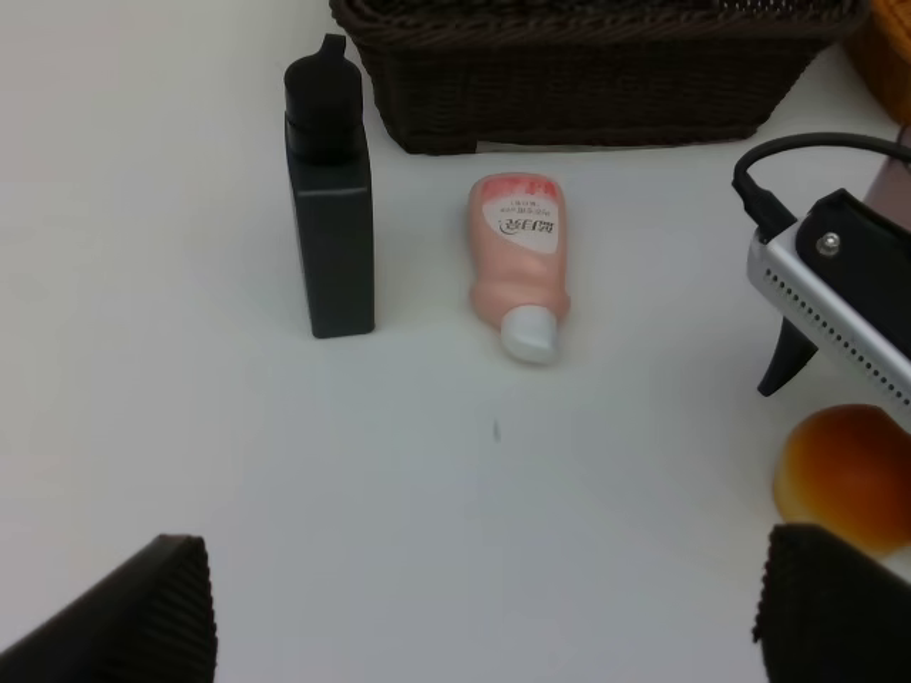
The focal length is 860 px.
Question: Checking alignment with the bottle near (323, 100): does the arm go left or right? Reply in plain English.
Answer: For alignment with the bottle near (323, 100), the direction of travel is left.

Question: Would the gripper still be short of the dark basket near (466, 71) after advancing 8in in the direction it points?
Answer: yes

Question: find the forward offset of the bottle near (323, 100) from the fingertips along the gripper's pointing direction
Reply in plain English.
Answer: Depth-wise, along the approach, the bottle near (323, 100) lies in front of the fingers by 26cm.

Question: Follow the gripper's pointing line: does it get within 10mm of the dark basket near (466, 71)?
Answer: no

